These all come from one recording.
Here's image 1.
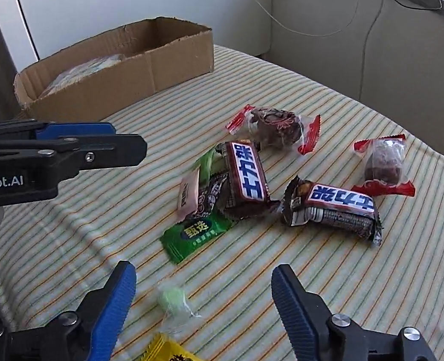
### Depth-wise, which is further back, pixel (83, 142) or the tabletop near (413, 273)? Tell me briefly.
That would be the tabletop near (413, 273).

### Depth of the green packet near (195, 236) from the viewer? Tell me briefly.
6.7 inches from the camera.

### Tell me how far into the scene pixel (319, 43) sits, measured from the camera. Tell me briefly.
It's about 23.5 inches away.

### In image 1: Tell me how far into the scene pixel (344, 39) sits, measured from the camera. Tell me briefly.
The camera is 21.1 inches from pixel (344, 39).

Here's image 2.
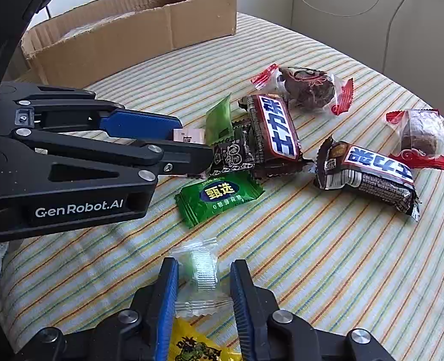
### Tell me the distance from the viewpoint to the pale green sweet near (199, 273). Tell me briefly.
Looks like 4.4 inches.

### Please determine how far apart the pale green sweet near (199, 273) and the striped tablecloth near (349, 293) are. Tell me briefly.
Around 3.1 inches, point to point.

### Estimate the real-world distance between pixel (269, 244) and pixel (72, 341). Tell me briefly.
My estimate is 4.0 inches.

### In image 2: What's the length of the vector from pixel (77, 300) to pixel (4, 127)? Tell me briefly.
Close to 3.6 inches.

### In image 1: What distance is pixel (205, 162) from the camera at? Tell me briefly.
Somewhere near 8.0 inches.

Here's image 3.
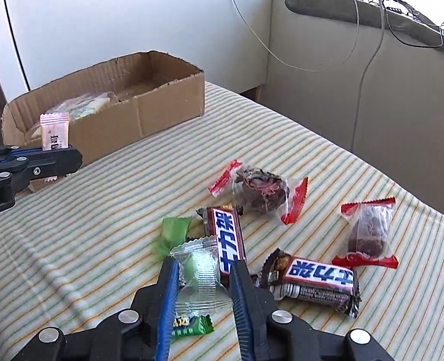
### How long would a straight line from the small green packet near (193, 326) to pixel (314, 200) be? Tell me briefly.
I get 6.4 inches.

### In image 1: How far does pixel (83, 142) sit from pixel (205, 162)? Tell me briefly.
I'd say 3.9 inches.

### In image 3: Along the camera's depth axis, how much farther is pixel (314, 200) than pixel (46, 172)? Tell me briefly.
4.2 inches behind.

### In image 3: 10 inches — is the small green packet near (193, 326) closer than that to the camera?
yes

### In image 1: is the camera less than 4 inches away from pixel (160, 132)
no

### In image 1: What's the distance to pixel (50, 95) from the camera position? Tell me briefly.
8.4 inches from the camera.

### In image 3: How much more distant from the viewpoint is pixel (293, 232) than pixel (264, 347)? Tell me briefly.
About 6.0 inches.

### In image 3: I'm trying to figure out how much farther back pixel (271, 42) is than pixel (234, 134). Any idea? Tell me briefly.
Depth difference is 13.5 inches.

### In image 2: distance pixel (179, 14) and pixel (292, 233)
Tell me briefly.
Roughly 9.8 inches in a straight line.

